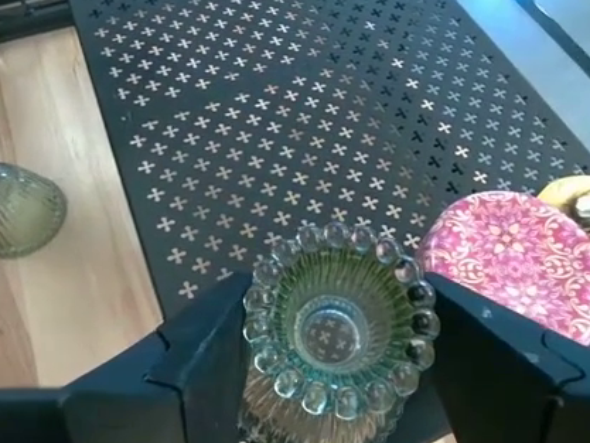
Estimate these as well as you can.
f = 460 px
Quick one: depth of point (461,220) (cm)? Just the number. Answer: 15.8
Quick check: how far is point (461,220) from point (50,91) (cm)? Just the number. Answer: 38.5
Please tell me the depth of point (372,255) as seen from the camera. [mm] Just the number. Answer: 94
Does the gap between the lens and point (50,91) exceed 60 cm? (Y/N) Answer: N.
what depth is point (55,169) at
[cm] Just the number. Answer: 36.7
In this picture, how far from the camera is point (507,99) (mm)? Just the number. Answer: 233
